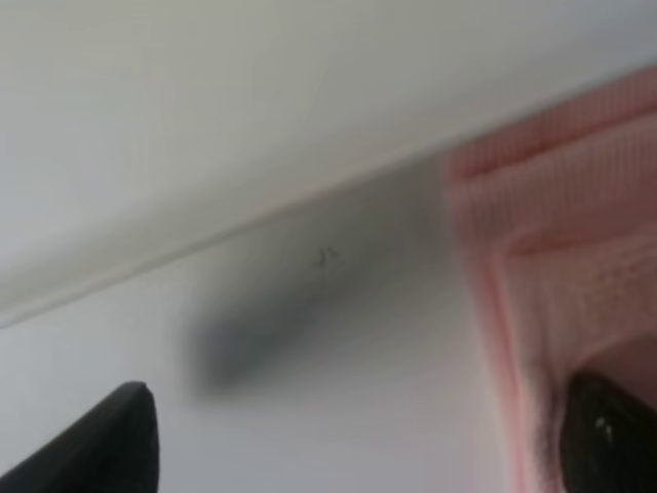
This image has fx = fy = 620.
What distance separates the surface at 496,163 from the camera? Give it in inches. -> 4.4 inches.
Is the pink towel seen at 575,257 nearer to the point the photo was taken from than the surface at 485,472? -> Yes.
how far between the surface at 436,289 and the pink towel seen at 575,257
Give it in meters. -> 0.028 meters.
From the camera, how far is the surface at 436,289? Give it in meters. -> 0.128 meters.
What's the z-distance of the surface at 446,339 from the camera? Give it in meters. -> 0.133 meters.
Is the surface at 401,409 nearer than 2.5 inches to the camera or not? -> No.
